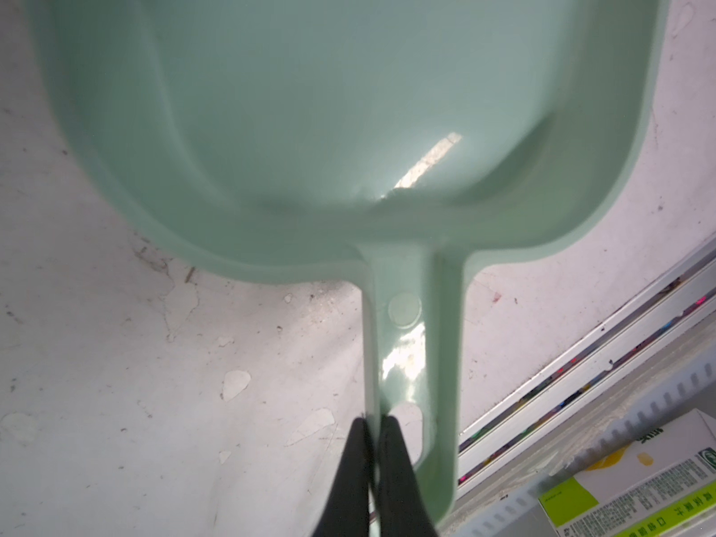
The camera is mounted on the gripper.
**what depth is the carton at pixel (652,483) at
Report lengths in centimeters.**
19.6 centimeters

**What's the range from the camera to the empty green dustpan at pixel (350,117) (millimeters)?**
95 millimeters

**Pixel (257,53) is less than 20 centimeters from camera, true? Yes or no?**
yes

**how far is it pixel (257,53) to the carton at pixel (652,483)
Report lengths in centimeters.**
32.2 centimeters

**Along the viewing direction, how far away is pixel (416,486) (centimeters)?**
7.0 centimeters

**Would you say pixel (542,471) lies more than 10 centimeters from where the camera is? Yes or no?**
yes

